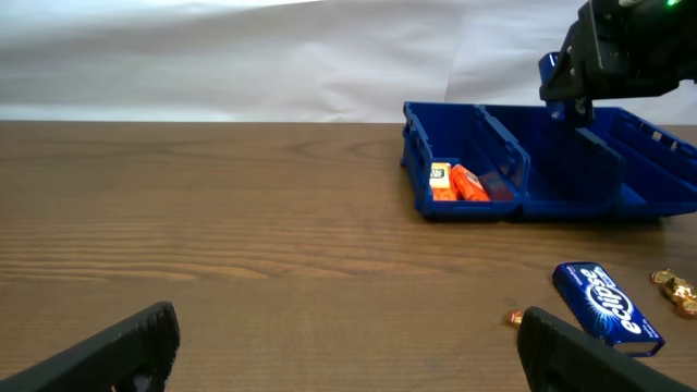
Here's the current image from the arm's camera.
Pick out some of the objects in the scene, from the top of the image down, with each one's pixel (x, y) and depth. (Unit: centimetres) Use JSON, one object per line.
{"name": "blue plastic bin", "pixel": [558, 185], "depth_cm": 43.9}
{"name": "orange candy package", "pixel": [468, 185], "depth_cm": 39.8}
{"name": "orange candy package", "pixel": [443, 188], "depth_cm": 39.3}

